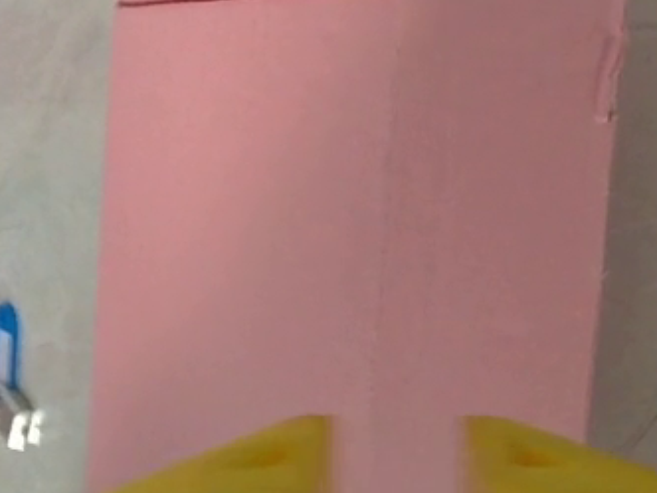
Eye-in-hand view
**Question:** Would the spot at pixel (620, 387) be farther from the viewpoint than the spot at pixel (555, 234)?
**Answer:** yes

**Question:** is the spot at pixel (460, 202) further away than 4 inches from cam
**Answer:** yes

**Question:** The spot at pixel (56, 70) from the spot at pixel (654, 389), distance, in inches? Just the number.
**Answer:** 10.3

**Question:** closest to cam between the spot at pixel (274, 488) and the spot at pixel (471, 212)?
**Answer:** spot at pixel (274, 488)

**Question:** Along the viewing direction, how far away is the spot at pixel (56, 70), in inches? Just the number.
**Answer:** 12.6

